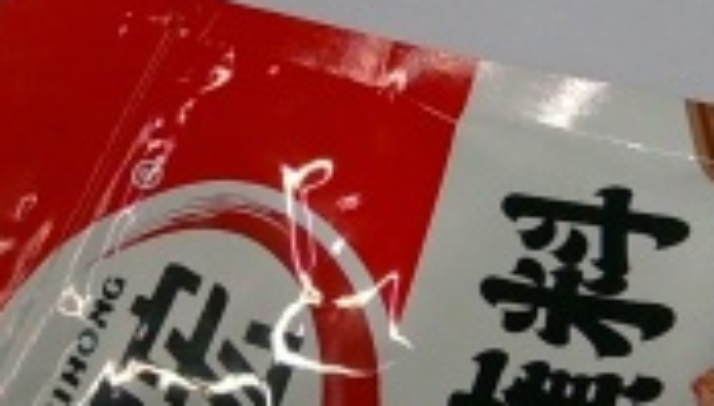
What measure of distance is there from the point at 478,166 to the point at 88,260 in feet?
0.215

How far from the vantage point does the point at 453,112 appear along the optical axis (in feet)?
0.506

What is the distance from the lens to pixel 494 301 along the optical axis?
136 mm

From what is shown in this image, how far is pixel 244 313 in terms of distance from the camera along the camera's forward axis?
139 millimetres

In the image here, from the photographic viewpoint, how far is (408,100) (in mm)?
156

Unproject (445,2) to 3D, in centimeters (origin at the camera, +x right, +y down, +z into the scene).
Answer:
(1.6, -3.9, 17.2)

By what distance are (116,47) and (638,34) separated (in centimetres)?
9.5

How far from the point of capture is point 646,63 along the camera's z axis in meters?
0.164

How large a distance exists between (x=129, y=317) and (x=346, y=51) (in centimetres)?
6.2

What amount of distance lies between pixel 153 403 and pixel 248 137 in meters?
0.048

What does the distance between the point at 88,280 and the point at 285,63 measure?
5.2 centimetres

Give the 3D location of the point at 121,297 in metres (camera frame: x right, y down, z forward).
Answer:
(-0.038, 0.015, 0.139)

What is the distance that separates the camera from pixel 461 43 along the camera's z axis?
16.7 cm

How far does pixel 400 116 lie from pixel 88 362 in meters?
0.066

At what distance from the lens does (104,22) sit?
16.1cm

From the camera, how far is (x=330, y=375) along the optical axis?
0.439 feet

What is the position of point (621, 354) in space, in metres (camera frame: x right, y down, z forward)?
(0.036, 0.021, 0.128)

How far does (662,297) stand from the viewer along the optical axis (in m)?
0.132
